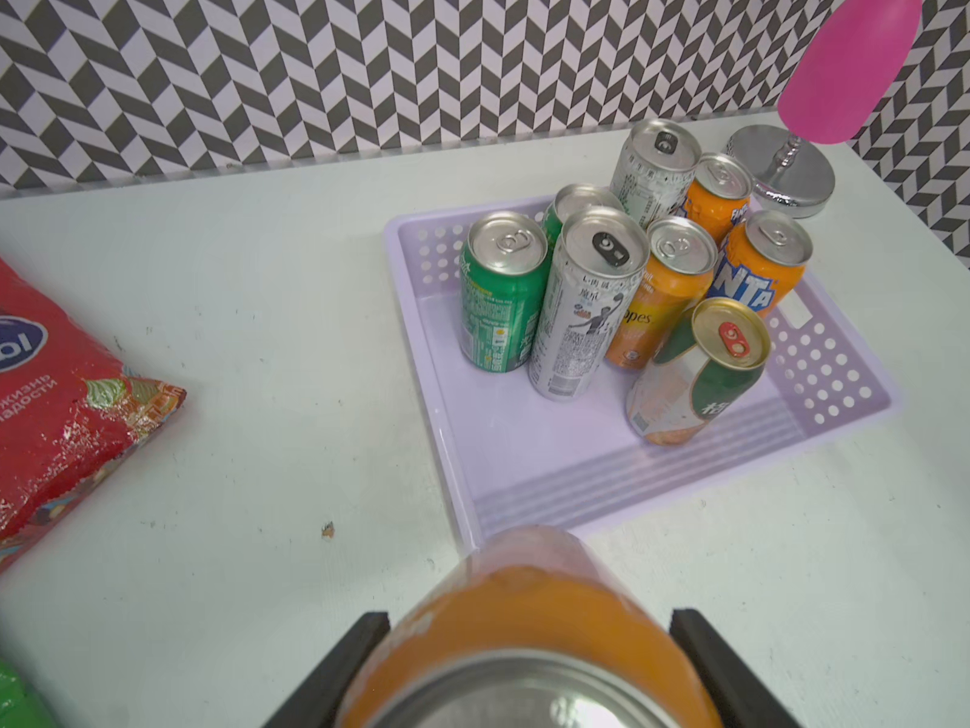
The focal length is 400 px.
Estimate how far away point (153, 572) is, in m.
0.271
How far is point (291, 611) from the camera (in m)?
0.271
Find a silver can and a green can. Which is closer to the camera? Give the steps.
Silver can: at (603, 246), depth ≈ 25.0 cm
Green can: at (505, 251), depth ≈ 27.8 cm
Comparison: 25.0 < 27.8
Closer: silver can
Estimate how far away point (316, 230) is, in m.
0.414
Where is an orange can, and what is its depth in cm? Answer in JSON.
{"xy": [684, 253], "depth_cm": 29.9}
